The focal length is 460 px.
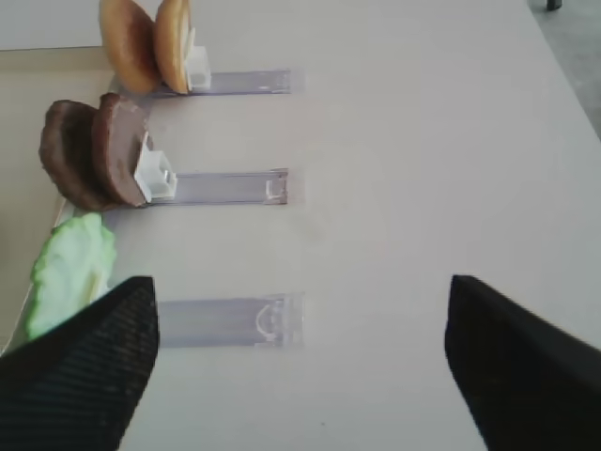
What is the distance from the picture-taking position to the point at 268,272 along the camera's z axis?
1.180 feet

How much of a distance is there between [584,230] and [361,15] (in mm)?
364

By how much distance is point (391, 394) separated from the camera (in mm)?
302

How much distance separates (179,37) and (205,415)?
1.070 ft

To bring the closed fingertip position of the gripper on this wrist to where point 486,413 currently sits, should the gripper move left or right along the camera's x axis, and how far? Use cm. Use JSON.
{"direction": "right", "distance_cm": 4.0}

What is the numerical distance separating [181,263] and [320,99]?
0.228m

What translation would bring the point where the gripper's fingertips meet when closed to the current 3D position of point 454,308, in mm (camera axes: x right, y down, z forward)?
(39, 0, -6)

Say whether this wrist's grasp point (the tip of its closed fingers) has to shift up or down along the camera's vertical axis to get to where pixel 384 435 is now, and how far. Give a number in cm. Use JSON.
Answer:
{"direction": "down", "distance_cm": 11.4}

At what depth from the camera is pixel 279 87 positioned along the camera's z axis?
494 millimetres

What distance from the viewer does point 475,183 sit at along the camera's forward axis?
1.334ft

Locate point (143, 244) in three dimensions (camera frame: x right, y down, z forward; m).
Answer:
(-0.132, 0.028, 0.380)

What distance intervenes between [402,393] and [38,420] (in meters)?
0.270

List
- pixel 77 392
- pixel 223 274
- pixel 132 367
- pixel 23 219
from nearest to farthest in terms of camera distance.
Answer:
1. pixel 77 392
2. pixel 132 367
3. pixel 223 274
4. pixel 23 219

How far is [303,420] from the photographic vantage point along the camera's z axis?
295 mm

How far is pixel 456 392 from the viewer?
0.991 ft

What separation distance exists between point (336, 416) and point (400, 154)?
239 millimetres

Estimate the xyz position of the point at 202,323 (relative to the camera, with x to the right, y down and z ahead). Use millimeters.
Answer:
(-74, 83, 337)

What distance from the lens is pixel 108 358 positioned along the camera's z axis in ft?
0.310

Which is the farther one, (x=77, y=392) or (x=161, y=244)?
(x=161, y=244)

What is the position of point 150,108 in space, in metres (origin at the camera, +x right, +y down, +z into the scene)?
(-0.159, -0.107, 0.480)

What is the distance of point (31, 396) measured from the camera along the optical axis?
0.068 m

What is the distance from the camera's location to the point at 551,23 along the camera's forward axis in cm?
193.1

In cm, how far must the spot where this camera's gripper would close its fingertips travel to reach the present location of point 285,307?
22.4

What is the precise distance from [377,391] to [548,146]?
0.283m

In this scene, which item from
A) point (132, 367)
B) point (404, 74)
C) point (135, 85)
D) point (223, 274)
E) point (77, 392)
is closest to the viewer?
point (77, 392)

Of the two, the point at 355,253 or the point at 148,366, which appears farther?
the point at 355,253

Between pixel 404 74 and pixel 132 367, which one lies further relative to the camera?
pixel 404 74
